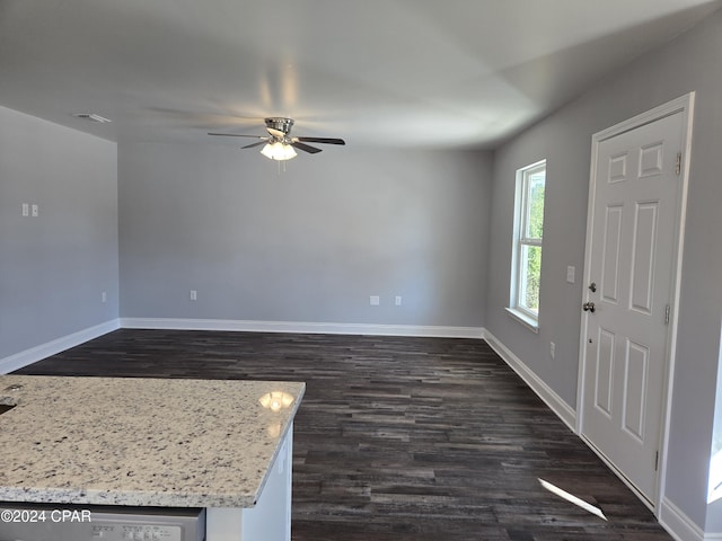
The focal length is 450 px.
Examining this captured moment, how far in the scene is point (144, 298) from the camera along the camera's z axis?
19.4 ft

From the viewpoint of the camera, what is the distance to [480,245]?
575 centimetres

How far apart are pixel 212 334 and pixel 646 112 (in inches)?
200

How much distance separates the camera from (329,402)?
357 cm

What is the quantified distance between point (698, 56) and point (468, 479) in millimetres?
2395

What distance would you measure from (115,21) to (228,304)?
13.5 ft

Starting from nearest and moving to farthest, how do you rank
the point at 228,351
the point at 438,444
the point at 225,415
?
the point at 225,415, the point at 438,444, the point at 228,351

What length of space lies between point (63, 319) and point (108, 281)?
93 cm

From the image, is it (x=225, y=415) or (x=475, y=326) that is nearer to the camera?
(x=225, y=415)

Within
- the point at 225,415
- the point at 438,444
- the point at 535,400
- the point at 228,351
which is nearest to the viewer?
the point at 225,415

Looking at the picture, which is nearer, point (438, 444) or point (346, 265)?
point (438, 444)

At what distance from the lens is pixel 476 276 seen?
579 centimetres

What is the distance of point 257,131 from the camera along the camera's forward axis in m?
4.54

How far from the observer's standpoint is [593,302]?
9.58 feet

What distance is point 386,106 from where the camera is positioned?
3604 millimetres

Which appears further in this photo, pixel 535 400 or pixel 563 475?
pixel 535 400

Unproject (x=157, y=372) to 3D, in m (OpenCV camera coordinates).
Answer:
(-1.93, 0.97, 4.25)

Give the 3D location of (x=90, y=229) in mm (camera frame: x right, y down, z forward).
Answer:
(-3171, -483, 5250)

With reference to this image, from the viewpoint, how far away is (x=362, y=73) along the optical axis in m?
2.87

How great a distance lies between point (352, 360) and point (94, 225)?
3461 mm

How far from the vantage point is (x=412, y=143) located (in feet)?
17.1

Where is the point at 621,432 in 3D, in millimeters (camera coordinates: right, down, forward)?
(1501, 935, 2582)

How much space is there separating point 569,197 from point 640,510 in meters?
2.07
